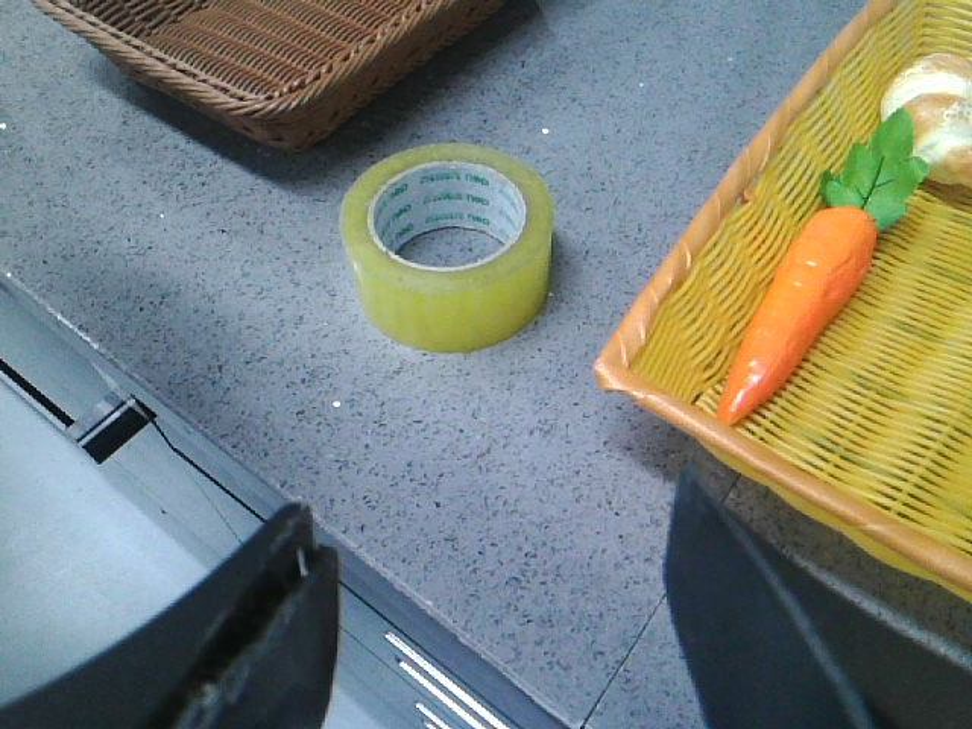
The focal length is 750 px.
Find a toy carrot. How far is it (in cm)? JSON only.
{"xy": [825, 265], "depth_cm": 36.5}
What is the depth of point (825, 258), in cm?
36.7
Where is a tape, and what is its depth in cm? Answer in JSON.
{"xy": [419, 190], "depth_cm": 41.9}
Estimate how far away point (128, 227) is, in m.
0.452
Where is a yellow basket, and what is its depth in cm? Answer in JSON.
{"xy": [861, 441], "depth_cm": 34.7}
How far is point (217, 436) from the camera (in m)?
0.364
